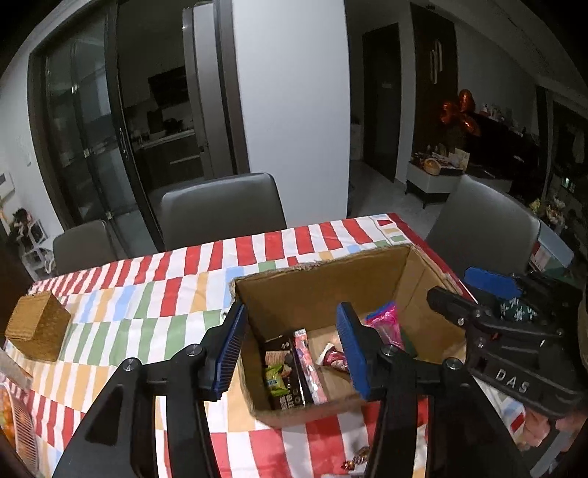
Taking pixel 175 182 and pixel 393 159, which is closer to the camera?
pixel 393 159

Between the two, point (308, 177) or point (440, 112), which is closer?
point (308, 177)

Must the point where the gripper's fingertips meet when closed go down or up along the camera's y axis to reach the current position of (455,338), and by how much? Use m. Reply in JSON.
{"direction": "down", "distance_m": 0.068}

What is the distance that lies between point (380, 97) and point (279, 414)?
10.750 ft

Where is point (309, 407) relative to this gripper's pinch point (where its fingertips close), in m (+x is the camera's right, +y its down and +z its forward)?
(0.013, 0.079, 0.004)

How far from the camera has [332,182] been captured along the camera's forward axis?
1342 mm

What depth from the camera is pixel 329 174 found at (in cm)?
130.6

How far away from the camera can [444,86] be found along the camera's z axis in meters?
1.500

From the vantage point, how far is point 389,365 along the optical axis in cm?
7.0

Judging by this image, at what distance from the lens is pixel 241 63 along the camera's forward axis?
81.7 cm

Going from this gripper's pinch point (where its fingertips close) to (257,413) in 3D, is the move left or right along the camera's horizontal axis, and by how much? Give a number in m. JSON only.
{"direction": "left", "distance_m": 0.024}

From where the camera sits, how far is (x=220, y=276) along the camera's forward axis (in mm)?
458

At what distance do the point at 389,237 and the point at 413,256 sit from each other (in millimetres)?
277

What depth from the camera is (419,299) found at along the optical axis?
26.7cm

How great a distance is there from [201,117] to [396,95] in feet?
7.248

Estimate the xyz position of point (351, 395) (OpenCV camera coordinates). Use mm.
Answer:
(45, 109, 140)

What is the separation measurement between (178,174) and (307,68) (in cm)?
268.5

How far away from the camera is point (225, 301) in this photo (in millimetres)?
404

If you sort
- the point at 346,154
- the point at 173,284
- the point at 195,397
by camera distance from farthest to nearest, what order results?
the point at 346,154 → the point at 173,284 → the point at 195,397

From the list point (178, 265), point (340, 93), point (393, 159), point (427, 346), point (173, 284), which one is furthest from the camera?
point (393, 159)

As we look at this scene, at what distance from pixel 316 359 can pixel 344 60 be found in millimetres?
1333

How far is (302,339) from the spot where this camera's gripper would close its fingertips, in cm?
20.1

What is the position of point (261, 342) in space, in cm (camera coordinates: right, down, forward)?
(-4.6, 13.9, 31.8)

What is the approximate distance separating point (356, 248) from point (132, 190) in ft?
4.660

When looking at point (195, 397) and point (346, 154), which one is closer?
point (195, 397)

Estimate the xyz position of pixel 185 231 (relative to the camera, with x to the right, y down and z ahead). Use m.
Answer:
(-0.320, -0.056, 0.626)

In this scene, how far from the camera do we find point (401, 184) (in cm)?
241.8
